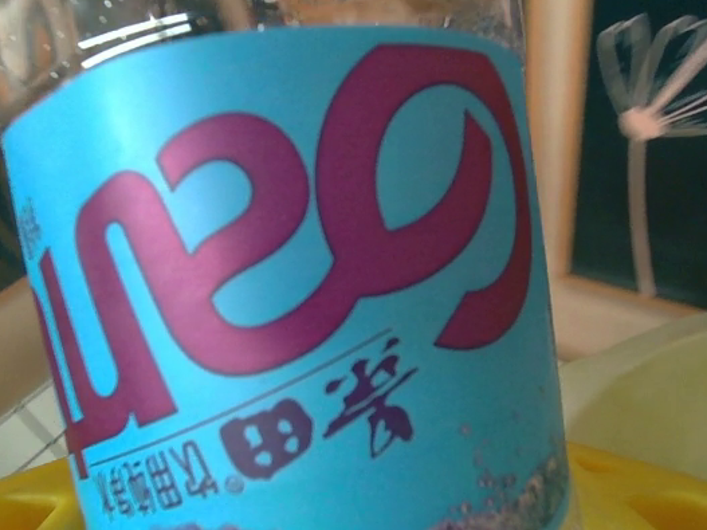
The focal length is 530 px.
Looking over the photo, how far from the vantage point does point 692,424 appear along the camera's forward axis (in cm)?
21.0

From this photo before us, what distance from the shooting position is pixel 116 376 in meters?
0.05

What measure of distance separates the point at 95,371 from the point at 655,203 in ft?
1.53

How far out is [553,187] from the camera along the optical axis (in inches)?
18.85

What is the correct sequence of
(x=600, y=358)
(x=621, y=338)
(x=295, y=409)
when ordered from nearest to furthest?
(x=295, y=409), (x=600, y=358), (x=621, y=338)

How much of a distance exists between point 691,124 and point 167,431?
0.44m

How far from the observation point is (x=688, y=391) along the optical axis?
0.695 feet

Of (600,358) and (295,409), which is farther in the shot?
(600,358)

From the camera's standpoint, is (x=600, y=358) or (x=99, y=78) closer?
(x=99, y=78)

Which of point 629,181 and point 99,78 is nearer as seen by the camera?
point 99,78

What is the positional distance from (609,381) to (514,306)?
0.17 meters

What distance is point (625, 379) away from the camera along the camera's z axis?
0.21 metres

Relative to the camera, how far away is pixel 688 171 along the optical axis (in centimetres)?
40.3

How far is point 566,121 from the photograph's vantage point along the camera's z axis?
43.6cm

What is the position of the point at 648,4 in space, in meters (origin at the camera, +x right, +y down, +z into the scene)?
(0.195, -0.172, 0.357)

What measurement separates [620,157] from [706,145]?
0.190ft

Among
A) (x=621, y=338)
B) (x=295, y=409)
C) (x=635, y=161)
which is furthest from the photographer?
(x=621, y=338)

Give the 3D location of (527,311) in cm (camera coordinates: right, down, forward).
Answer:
(2.1, 0.6, 6.3)

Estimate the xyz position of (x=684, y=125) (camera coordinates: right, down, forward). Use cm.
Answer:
(23.7, -10.0, 38.7)

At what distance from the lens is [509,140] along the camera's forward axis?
63 millimetres

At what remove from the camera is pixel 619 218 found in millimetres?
459

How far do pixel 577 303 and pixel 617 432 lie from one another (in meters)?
0.36
